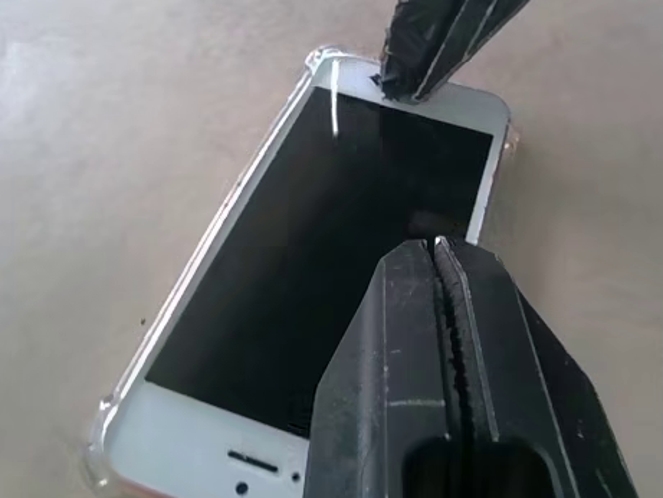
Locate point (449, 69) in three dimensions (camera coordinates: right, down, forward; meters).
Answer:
(0.030, -0.045, 0.138)

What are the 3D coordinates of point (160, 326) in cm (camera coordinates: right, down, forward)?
(-3.5, 1.6, 12.3)

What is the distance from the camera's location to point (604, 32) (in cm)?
19.0

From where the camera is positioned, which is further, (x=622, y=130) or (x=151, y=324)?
(x=622, y=130)

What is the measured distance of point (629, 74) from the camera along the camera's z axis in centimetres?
17.9

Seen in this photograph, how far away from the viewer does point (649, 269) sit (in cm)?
13.8

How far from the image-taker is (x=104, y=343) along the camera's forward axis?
0.125 meters

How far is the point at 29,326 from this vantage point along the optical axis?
126 millimetres

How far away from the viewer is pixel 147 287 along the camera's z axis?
13.2 centimetres

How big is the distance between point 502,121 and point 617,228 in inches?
1.65

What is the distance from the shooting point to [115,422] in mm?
114

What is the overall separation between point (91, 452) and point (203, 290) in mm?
37

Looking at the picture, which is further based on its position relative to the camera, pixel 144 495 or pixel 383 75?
pixel 383 75

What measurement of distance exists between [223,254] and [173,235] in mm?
16

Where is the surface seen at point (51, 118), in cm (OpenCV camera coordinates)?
(-7.4, -3.5, 15.5)

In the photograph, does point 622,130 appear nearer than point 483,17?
No

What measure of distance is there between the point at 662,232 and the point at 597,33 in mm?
84

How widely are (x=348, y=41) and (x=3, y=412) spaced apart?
136 millimetres

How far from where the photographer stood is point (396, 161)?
14.5 centimetres

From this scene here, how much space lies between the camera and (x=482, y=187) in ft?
0.463

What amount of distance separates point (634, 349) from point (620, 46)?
11.5 centimetres
